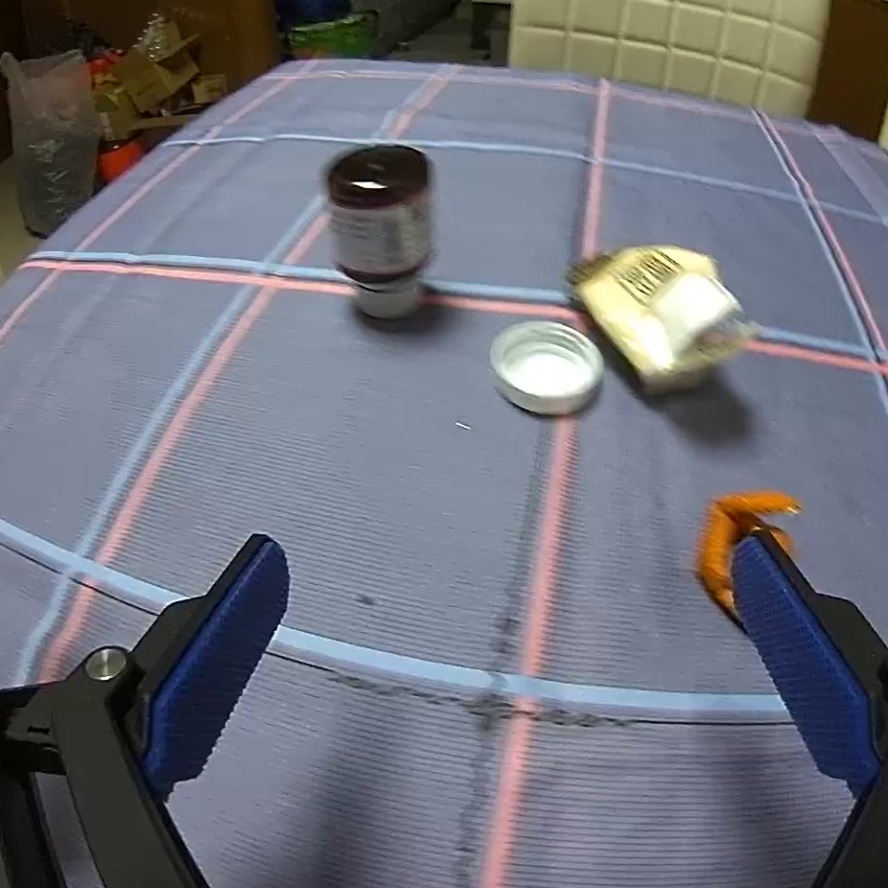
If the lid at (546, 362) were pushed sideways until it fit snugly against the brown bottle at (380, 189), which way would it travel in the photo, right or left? left
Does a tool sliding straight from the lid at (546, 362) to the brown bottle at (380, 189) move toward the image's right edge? no
